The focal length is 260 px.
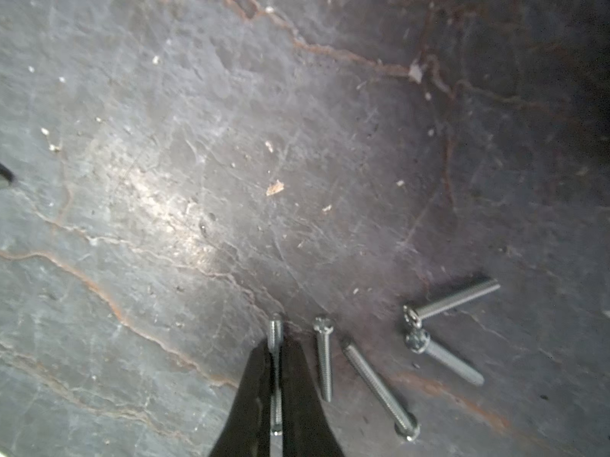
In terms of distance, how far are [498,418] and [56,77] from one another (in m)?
0.204

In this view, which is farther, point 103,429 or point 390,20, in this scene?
point 103,429

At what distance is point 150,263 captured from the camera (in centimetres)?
8.8

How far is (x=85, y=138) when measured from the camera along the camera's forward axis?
76 mm

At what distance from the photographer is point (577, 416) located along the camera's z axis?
0.122 metres

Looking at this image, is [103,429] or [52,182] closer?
[52,182]

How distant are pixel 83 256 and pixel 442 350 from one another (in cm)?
13.9

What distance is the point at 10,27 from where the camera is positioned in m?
0.067

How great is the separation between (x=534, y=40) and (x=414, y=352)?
10.5 cm

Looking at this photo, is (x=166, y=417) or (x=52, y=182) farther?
(x=166, y=417)

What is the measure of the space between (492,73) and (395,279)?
0.227 feet

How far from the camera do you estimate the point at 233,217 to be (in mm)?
88

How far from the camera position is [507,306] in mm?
107

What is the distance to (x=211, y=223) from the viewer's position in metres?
0.087

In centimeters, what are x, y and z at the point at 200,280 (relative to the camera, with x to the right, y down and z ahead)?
(-3.9, 1.8, 9.2)

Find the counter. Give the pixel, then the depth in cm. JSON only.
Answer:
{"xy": [152, 177], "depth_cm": 8.2}

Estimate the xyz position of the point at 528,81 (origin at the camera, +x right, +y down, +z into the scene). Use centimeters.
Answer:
(7.0, -4.4, 8.9)

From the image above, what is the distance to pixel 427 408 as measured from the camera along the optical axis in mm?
115
